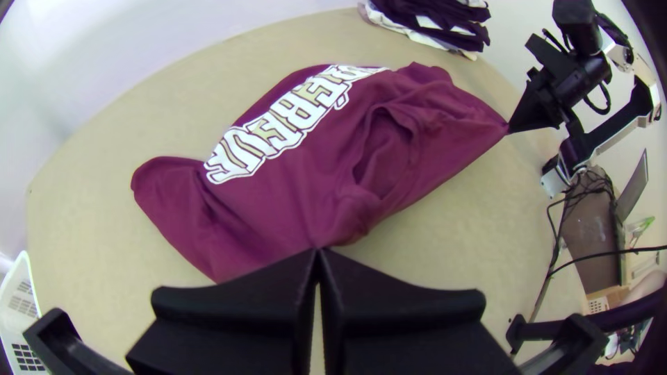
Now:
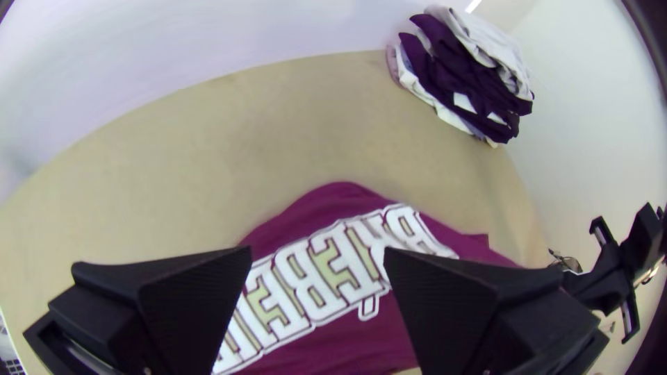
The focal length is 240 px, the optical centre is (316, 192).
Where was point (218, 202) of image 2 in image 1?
[238, 94]
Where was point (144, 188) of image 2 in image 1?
[180, 100]
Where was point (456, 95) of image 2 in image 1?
[419, 18]
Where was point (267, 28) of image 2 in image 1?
[260, 6]
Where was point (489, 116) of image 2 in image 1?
[454, 29]
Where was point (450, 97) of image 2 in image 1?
[414, 21]
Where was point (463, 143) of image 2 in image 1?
[441, 58]
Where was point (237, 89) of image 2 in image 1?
[245, 41]
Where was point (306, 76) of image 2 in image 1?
[295, 27]
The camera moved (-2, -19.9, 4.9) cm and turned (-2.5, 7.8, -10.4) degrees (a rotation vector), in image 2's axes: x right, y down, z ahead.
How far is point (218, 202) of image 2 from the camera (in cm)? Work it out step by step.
Same point in image 1: (238, 94)
Lens distortion: too large to triangulate
Depth by eye ≈ 26.1 cm
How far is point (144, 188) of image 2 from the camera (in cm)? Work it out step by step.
Same point in image 1: (180, 100)
Lens distortion: too large to triangulate
Depth by eye ≈ 23.6 cm
